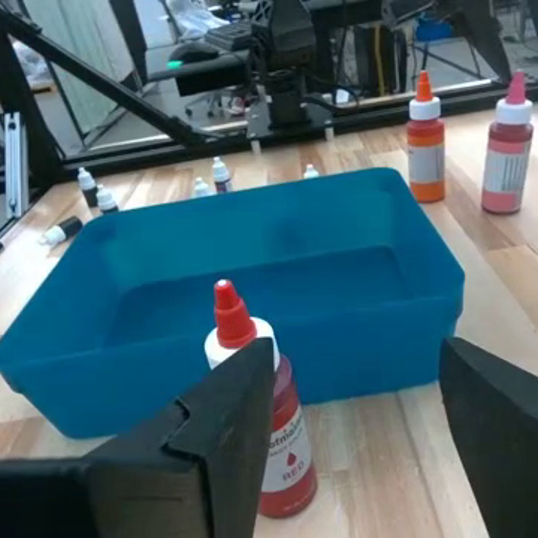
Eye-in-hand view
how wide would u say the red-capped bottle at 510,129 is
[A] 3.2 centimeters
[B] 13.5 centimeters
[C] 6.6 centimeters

[A]

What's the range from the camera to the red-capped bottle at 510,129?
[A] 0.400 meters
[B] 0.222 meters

[A]

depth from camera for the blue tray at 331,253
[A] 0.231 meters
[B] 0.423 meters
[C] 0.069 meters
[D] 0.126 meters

[B]

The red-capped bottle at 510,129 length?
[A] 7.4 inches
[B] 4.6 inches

[B]

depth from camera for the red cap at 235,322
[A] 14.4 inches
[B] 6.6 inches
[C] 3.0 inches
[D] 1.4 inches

[B]

